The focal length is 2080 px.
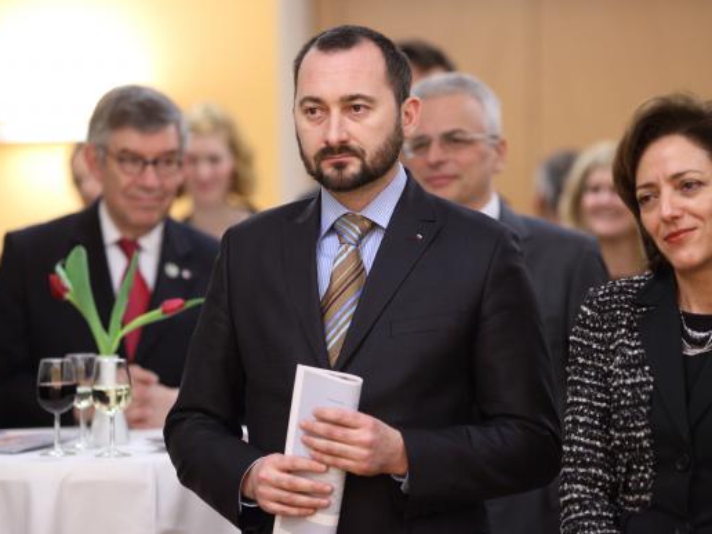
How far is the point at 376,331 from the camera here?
3880 mm

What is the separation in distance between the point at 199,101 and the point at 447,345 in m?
7.36

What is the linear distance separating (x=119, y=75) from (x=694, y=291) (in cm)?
747

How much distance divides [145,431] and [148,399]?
0.11 metres

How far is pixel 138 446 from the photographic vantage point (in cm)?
546

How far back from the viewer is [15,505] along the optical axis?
515 cm

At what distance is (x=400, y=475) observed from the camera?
12.6ft

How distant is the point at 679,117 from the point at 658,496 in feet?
2.59

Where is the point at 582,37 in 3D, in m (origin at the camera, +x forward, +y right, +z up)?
(12.33, 1.35, 1.36)

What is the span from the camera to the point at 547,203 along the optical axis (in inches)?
424

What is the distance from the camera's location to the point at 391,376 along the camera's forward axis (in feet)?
12.6

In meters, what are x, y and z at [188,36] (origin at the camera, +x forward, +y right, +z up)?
(11.17, -0.90, 1.24)

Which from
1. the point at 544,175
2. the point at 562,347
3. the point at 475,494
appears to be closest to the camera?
the point at 475,494

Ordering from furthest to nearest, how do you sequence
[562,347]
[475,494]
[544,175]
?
[544,175], [562,347], [475,494]

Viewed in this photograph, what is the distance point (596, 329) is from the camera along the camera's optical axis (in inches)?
167

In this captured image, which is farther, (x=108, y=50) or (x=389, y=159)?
(x=108, y=50)

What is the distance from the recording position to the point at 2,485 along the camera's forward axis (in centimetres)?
514

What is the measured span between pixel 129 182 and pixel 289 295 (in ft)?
8.02

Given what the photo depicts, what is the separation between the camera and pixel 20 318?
6.22 meters

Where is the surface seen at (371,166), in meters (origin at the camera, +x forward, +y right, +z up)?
(3.96, 0.03, 0.19)

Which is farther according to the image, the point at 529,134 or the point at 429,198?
the point at 529,134

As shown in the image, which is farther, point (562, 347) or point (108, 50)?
point (108, 50)

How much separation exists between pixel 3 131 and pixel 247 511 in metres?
7.80
